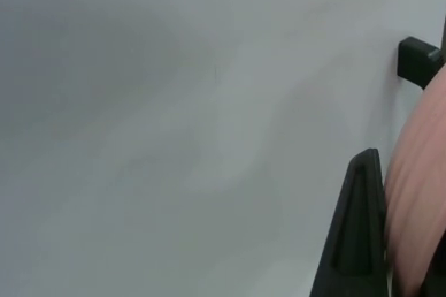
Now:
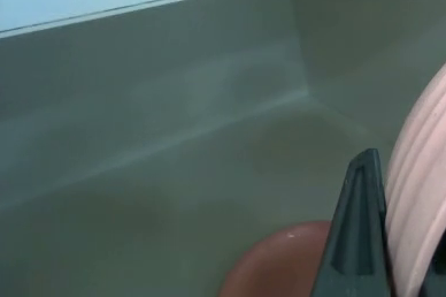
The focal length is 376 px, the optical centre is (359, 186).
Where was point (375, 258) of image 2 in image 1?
on the gripper
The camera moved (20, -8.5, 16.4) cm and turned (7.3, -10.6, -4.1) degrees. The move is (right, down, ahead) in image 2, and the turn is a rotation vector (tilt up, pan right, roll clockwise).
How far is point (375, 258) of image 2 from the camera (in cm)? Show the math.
Same point in image 1: it moves with the camera, so can't triangulate
Depth by eye ≈ 7.6 cm
